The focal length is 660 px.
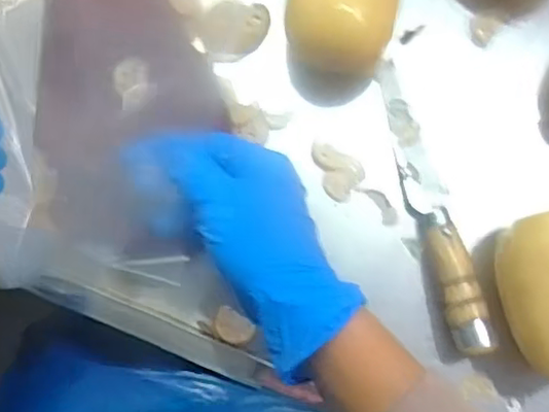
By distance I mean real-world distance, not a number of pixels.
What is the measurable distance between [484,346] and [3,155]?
30.8 cm

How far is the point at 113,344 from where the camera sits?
1.458 ft

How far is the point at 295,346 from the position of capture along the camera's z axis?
326mm

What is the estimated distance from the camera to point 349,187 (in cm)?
46.2

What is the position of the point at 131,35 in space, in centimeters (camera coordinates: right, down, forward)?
(-9.2, -10.8, 42.2)

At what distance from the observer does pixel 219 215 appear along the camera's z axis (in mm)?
348

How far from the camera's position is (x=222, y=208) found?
350 mm

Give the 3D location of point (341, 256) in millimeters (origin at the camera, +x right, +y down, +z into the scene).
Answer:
(46, 36, 459)

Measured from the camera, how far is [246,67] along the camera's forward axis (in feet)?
1.582

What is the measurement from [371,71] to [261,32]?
0.089 meters

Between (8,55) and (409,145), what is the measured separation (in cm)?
29.7

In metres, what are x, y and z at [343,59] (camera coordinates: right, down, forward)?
(0.044, -0.094, 0.434)

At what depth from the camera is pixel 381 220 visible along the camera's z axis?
0.458m

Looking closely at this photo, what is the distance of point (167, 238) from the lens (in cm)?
39.6

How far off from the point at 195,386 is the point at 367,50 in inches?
9.38

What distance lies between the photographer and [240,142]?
378 millimetres
